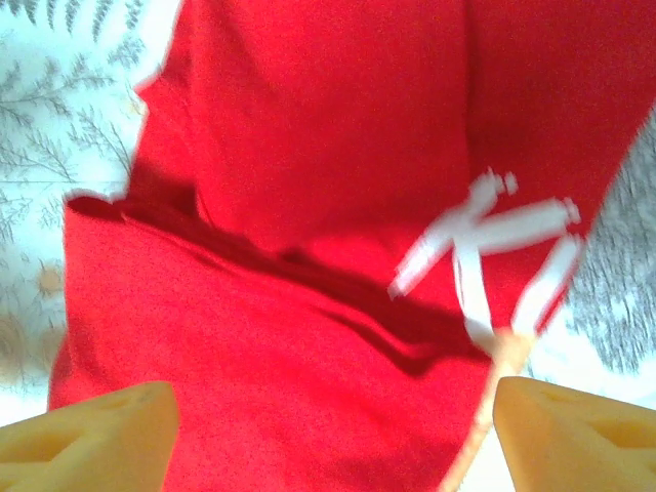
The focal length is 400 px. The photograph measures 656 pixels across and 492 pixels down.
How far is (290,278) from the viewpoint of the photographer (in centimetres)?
15.3

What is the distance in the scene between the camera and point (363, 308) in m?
0.15

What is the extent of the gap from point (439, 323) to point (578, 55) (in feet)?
0.36

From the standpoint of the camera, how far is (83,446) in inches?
2.52

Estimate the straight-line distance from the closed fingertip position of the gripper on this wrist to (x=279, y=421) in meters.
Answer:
0.08

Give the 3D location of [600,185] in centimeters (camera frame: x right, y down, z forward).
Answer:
(9.4, -2.1, 13.8)

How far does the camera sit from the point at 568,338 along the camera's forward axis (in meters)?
0.15

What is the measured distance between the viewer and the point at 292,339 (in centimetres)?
15.5

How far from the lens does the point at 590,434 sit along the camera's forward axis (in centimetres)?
6.5

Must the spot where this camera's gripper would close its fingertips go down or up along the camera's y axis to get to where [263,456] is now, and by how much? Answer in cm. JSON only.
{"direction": "down", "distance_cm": 4.9}

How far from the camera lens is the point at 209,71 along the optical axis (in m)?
0.17

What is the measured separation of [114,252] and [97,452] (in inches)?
4.47

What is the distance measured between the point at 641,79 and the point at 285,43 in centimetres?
13.0

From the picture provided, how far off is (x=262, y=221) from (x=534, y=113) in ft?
0.36

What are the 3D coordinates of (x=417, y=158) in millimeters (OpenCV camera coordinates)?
(33, -33, 151)

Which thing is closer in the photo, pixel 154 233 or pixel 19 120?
pixel 154 233

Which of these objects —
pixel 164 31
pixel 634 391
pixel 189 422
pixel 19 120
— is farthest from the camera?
pixel 19 120

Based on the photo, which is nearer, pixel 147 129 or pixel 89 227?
pixel 89 227

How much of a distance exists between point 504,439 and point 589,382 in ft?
0.26

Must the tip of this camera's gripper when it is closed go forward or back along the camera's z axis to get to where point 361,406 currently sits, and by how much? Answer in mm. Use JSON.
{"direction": "forward", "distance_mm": 55}

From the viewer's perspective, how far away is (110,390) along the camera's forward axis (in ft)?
0.57

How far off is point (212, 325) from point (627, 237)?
0.523ft

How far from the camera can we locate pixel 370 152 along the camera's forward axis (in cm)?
15.5

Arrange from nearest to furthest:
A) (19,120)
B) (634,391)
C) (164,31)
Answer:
(634,391) < (164,31) < (19,120)

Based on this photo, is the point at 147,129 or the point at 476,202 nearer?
the point at 476,202

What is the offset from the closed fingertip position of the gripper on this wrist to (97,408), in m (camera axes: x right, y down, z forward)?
(-0.046, -0.004, -0.016)

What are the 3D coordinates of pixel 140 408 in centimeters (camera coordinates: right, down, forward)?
(-3.7, 3.2, 7.8)
